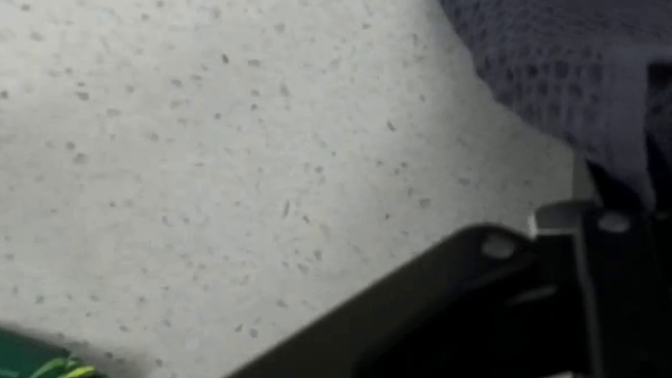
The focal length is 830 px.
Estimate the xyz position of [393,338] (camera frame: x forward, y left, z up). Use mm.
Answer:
(102, -7, -18)

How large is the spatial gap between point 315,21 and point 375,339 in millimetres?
147

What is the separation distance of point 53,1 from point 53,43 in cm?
1.2

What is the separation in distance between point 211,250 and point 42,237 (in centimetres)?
4.9

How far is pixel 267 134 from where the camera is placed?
25.0 centimetres

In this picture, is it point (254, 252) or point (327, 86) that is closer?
point (327, 86)

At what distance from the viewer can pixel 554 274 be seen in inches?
4.70

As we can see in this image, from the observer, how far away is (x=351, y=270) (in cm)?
26.9

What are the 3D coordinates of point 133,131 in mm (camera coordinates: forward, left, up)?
(251, 58, 17)

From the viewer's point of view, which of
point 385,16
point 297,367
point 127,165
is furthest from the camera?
point 127,165

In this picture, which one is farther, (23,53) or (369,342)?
(23,53)

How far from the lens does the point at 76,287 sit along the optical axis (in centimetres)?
27.6

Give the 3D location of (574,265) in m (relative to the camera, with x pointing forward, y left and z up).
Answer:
(0.119, -0.035, -0.011)

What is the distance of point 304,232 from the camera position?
26.4cm

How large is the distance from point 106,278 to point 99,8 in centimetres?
8.6

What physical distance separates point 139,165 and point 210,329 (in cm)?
6.0

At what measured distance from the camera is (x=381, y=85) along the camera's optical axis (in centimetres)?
24.1

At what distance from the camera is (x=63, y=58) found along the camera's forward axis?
243 millimetres

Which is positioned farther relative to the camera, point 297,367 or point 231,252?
point 231,252

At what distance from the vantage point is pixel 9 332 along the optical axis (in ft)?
0.914

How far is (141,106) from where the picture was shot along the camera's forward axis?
24.8 cm

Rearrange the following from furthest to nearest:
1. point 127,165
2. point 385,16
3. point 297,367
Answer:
1. point 127,165
2. point 385,16
3. point 297,367

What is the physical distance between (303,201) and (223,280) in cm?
3.8
